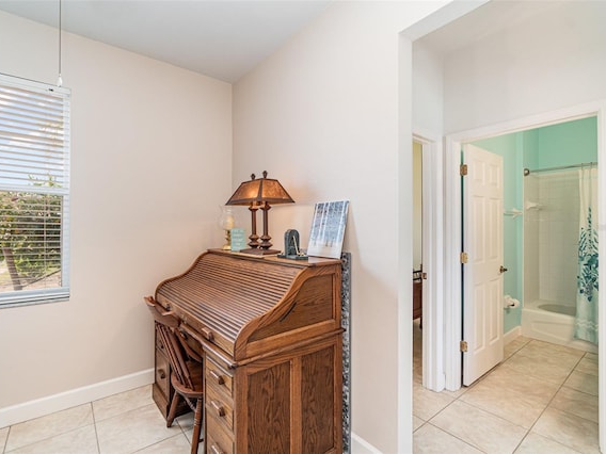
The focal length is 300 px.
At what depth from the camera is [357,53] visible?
1.73 m

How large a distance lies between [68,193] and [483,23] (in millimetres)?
3181

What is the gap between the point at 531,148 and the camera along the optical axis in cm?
388

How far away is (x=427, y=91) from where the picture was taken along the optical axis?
2.38 metres

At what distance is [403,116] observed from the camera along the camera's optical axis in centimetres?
155

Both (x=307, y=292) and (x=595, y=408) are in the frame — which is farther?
(x=595, y=408)

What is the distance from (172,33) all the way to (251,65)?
662 millimetres

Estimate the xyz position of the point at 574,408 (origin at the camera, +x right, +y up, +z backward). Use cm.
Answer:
(191, -129, -221)

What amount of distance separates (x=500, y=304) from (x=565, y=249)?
5.30 feet

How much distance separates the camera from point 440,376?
2.46 m

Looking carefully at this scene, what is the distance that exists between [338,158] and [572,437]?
2.24 metres

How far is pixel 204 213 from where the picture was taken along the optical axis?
109 inches

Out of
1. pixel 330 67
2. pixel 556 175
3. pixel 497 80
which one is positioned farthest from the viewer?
pixel 556 175

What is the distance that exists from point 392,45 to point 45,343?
2892mm

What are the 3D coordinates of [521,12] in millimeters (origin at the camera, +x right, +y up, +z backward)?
(1429, 1413, -2041)

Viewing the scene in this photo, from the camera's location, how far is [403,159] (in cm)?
155

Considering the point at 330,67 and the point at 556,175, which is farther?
the point at 556,175

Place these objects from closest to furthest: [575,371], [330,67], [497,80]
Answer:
1. [330,67]
2. [497,80]
3. [575,371]

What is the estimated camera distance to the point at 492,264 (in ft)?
9.23

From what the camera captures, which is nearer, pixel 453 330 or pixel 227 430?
pixel 227 430

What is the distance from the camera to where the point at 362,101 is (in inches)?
66.9

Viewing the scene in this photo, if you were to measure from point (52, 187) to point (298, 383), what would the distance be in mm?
2155

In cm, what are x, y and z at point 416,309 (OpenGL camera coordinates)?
(124, -91, -336)
